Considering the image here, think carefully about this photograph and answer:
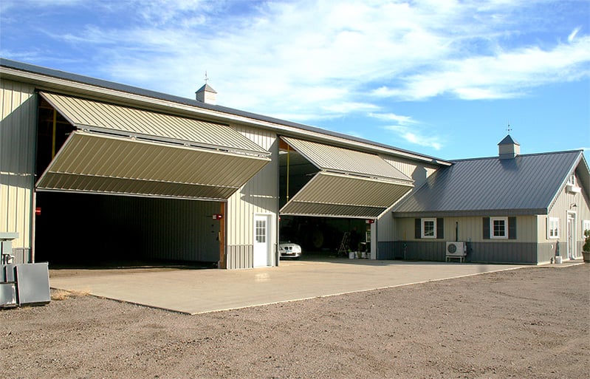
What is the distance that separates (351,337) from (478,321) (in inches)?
109

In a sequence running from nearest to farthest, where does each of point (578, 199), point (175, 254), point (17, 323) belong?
point (17, 323)
point (175, 254)
point (578, 199)

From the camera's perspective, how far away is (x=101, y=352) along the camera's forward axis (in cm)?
675

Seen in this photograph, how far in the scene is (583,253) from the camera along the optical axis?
25.3 m

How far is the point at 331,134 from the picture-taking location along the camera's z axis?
23016mm

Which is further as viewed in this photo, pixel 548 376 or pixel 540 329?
pixel 540 329

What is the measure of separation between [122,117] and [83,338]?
926 centimetres

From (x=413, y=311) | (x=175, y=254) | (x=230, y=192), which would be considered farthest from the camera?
(x=175, y=254)

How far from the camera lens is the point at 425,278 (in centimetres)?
1653

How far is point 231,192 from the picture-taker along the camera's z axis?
1895 cm

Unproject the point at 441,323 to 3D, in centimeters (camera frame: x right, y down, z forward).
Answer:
(242, 220, 909)

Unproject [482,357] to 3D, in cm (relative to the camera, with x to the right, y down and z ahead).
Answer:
(232, 208, 683)

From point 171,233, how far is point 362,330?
16.6m

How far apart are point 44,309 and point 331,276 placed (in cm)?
907

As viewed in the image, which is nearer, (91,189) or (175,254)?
(91,189)

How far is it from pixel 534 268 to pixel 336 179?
8311 millimetres

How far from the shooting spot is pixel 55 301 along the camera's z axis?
35.6 ft

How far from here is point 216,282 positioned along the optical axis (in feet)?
48.3

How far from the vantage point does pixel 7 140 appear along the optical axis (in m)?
13.8

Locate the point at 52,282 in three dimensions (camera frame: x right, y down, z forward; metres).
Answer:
(-6.29, 2.41, 14.28)

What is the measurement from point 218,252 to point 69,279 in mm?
6985

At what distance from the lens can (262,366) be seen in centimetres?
625

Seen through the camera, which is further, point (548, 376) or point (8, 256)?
point (8, 256)
